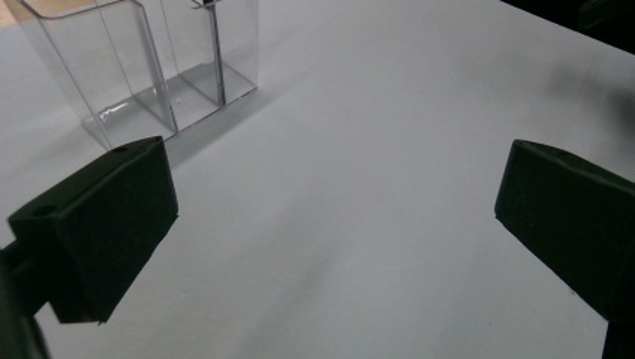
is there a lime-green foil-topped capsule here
nope
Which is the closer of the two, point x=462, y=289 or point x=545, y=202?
point x=545, y=202
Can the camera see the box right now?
yep
